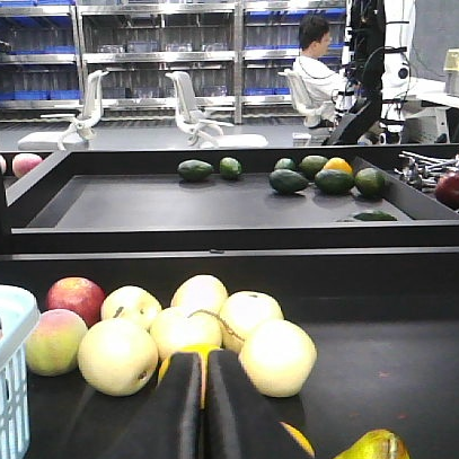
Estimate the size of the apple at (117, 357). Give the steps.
Physical size ≈ 8.3 cm
Edges: (86, 334), (148, 380)
Size in the image = sqrt((148 - 86)^2 + (380 - 334)^2) = 77 px
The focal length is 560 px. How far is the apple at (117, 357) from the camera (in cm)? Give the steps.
Distance = focal length * physical size / size in the image = 560 * 8.3 / 77 = 60.4 cm
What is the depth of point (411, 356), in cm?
66.9
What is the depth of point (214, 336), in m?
0.630
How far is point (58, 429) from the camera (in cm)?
56.3
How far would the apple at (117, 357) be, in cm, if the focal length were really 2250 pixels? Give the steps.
Distance = focal length * physical size / size in the image = 2250 * 8.3 / 77 = 242.5 cm
